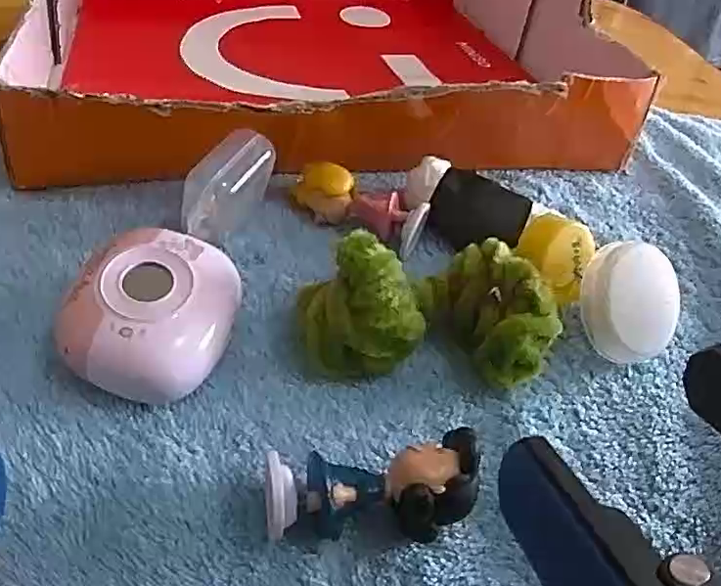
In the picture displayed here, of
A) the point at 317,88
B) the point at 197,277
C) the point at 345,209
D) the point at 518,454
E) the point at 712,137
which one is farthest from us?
the point at 712,137

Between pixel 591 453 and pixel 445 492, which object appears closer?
pixel 445 492

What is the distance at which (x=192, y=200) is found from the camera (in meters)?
0.17

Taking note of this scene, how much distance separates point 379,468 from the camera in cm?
15.1

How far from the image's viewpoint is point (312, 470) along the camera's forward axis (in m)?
0.14

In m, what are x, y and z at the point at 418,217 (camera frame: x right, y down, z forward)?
(0.019, -0.024, 0.195)

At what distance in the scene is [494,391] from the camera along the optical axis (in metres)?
0.17

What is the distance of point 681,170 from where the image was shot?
0.30 metres

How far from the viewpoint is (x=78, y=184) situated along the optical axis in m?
0.20

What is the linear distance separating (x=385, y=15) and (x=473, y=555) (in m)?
0.33

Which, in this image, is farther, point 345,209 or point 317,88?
point 317,88

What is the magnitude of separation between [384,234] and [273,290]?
44 mm

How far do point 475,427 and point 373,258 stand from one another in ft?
0.18

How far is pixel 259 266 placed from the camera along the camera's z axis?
19.1 cm

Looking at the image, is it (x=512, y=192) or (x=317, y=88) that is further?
(x=317, y=88)

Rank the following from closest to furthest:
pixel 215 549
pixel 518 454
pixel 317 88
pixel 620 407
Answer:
pixel 518 454
pixel 215 549
pixel 620 407
pixel 317 88

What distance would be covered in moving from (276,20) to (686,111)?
11.66 inches

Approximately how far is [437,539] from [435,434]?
30mm

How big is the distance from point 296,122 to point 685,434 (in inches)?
6.48

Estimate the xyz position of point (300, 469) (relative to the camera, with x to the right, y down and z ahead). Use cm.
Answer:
(-1.4, 4.4, 14.6)

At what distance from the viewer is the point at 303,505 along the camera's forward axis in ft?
0.45

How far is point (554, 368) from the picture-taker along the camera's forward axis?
184 millimetres

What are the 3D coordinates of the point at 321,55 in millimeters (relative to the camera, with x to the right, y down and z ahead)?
(-18, -127, 305)
